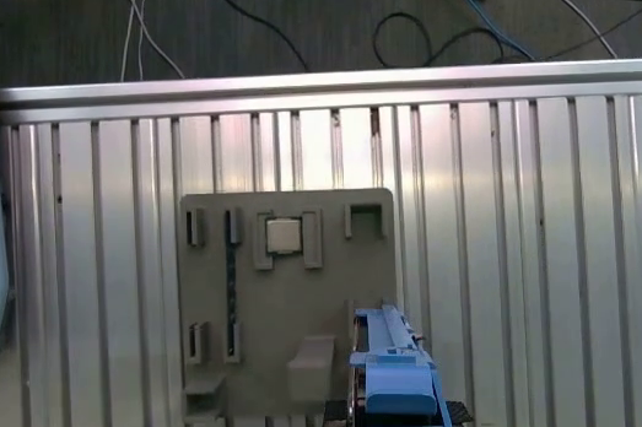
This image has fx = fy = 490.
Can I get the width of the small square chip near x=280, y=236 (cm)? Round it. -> 3 centimeters wide.
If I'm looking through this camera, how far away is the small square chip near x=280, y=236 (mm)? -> Looks like 466 millimeters.
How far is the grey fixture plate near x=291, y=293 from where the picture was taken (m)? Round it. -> It's roughly 0.47 meters from the lens.
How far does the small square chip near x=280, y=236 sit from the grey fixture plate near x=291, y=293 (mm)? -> Best guess: 57 millimeters.
